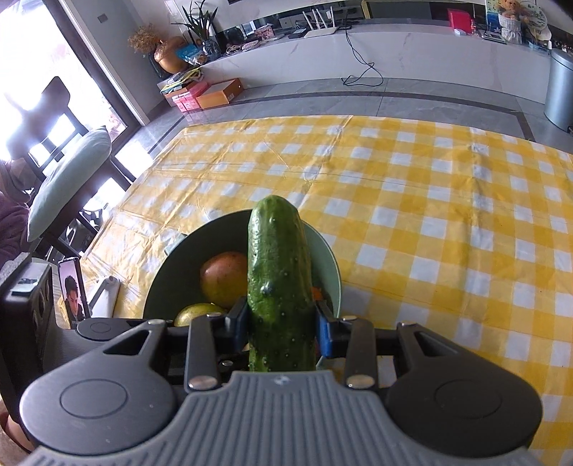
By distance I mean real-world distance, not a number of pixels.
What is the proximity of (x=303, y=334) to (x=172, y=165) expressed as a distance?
57.5 centimetres

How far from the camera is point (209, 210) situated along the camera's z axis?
42.6 cm

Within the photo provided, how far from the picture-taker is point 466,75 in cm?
100.0

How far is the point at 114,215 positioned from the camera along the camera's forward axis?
0.554 m

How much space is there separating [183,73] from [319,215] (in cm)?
213.5

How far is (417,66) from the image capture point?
1.128m

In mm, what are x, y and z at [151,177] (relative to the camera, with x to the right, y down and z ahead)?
(-317, -154, 585)

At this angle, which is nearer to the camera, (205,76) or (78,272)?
(78,272)

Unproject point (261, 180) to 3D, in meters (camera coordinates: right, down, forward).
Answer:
(-0.033, -0.098, 0.426)

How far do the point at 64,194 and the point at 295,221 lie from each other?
947 millimetres

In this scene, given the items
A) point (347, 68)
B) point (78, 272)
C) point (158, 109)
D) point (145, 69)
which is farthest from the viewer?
point (158, 109)

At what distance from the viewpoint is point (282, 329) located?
0.383ft

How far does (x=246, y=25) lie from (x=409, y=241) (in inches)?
84.91

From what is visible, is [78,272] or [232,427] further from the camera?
[78,272]

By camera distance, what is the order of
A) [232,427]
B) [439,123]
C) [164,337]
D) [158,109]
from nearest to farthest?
[232,427] → [164,337] → [439,123] → [158,109]

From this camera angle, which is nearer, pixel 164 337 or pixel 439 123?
pixel 164 337

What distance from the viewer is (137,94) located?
210.0 centimetres

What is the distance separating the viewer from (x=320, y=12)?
4.067 ft

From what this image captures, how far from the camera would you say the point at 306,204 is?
1.190 feet

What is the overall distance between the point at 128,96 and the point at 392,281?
110.01 inches

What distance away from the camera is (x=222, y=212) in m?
0.413

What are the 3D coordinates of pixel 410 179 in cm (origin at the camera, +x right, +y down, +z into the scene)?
(17.4, -8.5, 32.9)

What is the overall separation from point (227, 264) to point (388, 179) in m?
0.238
